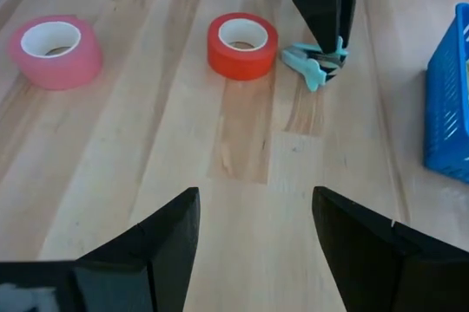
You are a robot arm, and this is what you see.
- Compared with panning right, does panning the camera left carry more or less chance of the blue basket @ column 466, row 157 blocking the middle of the view? Return JSON.
- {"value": "less"}
- Which way would a fan aimed from the red tape roll @ column 242, row 64 at the pink roll @ column 53, row 44 push the air, left or right as seen by the camera? Return JSON.
- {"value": "left"}
- In a left-to-right mirrored copy of this picture, which half holds the part of the blue basket @ column 466, row 157: right or left? Return JSON.
- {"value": "left"}
- Exchanging the pale blue stapler remover @ column 316, row 64 with the red tape roll @ column 242, row 64, does the pale blue stapler remover @ column 316, row 64 travel toward the image's left or right side? Return JSON.
- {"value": "left"}
- Nudging the pale blue stapler remover @ column 316, row 64 so it sits further from the image's vertical centre line means moving it which way, right or left? Return JSON.
- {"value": "right"}
